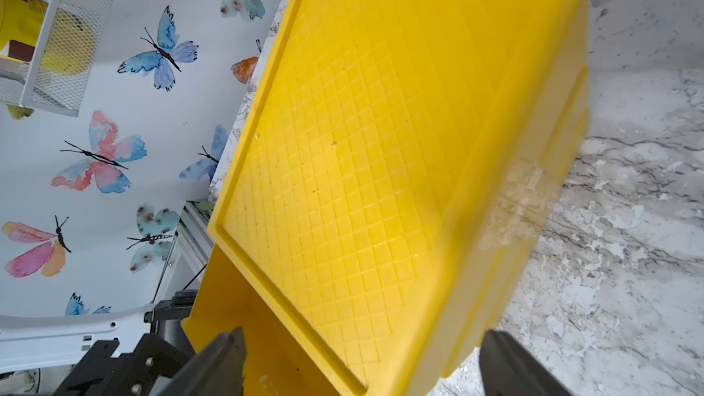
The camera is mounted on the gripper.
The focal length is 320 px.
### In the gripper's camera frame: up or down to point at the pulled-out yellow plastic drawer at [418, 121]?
up

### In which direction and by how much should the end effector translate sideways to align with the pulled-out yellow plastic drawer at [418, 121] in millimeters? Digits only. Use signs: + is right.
32

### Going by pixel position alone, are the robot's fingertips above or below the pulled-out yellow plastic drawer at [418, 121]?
below

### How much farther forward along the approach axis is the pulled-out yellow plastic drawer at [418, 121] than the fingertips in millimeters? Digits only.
91

